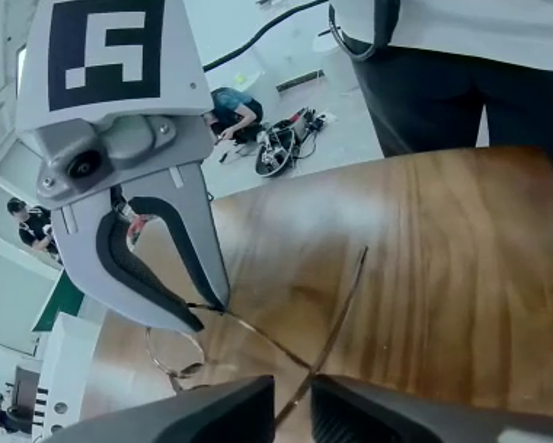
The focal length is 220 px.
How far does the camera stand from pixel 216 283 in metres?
0.138

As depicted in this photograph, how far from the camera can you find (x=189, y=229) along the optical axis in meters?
0.130

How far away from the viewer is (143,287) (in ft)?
0.373

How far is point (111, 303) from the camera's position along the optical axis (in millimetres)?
101

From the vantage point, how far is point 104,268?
0.102 meters

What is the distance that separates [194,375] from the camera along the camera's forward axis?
191mm

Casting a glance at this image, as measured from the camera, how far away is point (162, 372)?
22.3cm

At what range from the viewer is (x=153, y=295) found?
0.117 m

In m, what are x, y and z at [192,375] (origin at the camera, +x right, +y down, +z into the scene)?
(-0.093, 0.161, 0.192)

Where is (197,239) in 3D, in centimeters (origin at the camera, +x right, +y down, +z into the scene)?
(-4.9, 1.0, 13.3)

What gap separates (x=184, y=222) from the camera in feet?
0.418
